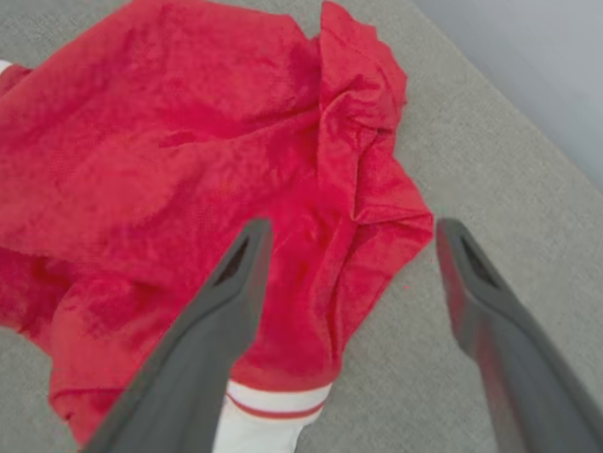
Prompt: Which has the larger distance to the camera, pixel (415,232) or pixel (537,424)?
Response: I think pixel (415,232).

Prompt: Say how far pixel (349,247) is from pixel (142,120).
Response: Somewhere around 14.3 cm.

Prompt: Checking: how far is pixel (394,228) from my camera right now?
Response: About 25.5 cm from the camera.

